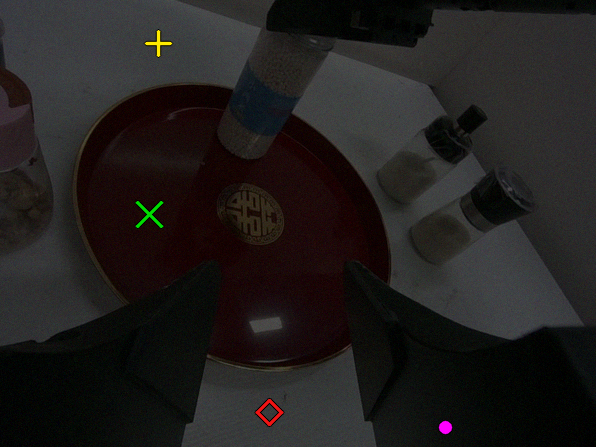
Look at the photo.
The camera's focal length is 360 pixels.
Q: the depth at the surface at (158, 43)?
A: 42.4 cm from the camera.
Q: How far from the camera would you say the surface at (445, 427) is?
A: It's 5.9 cm away.
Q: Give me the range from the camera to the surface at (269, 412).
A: 26.5 cm from the camera.
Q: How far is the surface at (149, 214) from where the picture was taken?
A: Estimated at 29.7 cm.
